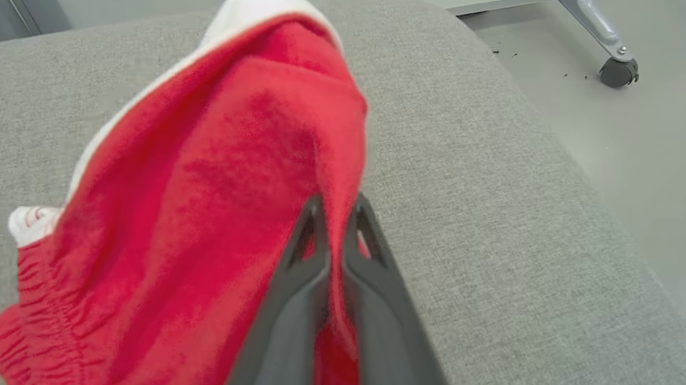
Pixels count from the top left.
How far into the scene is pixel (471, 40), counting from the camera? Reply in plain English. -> Looking through the camera, pixel (471, 40) is about 32.0 cm away.
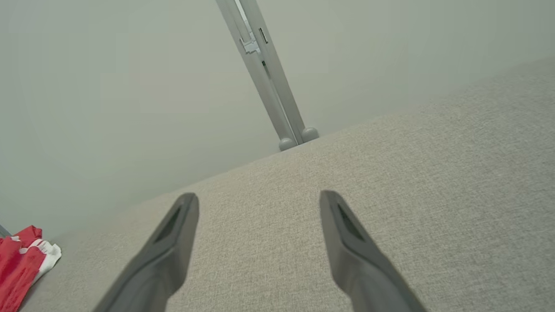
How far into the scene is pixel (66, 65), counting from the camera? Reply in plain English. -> Looking through the camera, pixel (66, 65) is about 66.4 cm away.
